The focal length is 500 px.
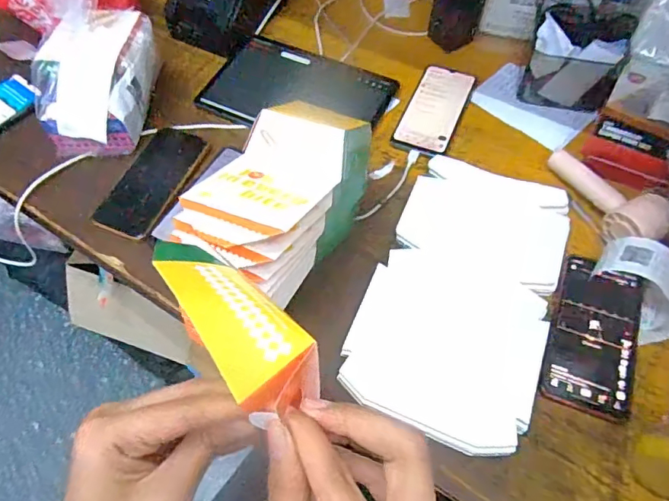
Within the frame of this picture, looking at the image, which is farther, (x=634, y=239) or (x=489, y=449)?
(x=634, y=239)

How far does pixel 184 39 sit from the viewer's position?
0.746 meters

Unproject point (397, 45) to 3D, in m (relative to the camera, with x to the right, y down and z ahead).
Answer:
(0.095, -0.312, 0.766)

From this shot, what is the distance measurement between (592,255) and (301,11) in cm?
56.0

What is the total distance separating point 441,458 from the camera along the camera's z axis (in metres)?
0.482

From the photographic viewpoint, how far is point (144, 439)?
0.222 m

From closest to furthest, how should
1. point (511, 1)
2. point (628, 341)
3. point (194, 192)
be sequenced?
point (194, 192) → point (628, 341) → point (511, 1)

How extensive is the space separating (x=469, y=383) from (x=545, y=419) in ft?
0.236

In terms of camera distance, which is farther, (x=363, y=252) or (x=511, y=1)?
(x=511, y=1)

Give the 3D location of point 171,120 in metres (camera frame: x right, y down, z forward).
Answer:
(-0.233, -0.186, 0.700)

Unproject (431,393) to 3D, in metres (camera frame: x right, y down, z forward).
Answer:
(0.093, 0.140, 0.505)

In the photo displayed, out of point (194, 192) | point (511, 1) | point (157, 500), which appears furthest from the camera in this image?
point (511, 1)

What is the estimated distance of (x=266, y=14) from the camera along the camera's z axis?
2.595 ft

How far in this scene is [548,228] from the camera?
59.4 cm

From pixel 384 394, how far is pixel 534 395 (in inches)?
5.51

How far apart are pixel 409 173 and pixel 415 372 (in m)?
0.256

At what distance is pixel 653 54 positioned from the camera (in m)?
0.640

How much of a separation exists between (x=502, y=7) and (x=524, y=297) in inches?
17.29

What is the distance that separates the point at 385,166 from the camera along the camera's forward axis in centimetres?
65.2

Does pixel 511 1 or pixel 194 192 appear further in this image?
pixel 511 1

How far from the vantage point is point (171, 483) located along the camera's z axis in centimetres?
23.0

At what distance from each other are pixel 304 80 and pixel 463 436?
20.18 inches

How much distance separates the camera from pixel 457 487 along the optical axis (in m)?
0.474
